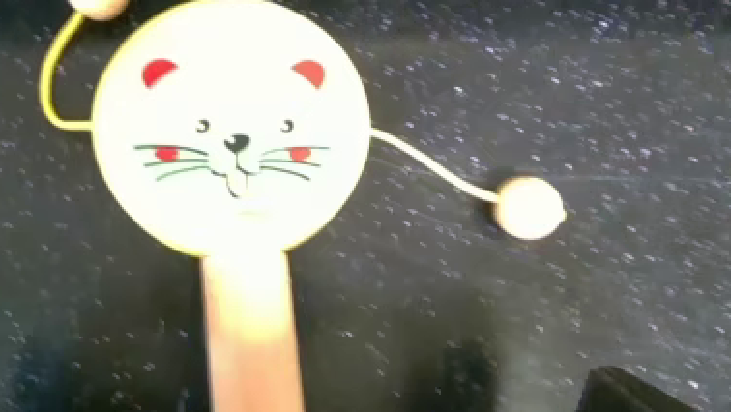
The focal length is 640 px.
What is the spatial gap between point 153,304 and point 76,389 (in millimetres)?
20

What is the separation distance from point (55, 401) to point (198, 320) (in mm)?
29

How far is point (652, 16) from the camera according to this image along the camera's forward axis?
0.139 m

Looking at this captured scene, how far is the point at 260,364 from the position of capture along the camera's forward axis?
94 mm

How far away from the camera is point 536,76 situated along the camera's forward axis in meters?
0.134

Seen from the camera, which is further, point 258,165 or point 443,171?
point 443,171

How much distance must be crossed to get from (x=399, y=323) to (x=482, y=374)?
0.018 metres

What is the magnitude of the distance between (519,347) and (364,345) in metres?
0.030

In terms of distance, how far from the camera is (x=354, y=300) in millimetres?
122

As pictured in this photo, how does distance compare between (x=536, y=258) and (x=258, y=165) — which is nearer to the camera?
(x=258, y=165)

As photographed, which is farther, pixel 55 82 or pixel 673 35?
pixel 673 35

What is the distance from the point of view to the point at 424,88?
12.9 cm

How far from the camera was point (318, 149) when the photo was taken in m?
0.104

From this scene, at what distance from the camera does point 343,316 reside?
121mm

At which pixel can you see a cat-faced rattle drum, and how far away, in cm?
[233,142], 10.1 cm

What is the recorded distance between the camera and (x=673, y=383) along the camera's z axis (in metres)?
0.131

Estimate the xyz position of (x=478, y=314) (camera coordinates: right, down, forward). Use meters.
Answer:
(0.021, 0.020, 0.126)

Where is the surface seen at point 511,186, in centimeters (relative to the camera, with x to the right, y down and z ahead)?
(2.7, -0.4, 12.3)
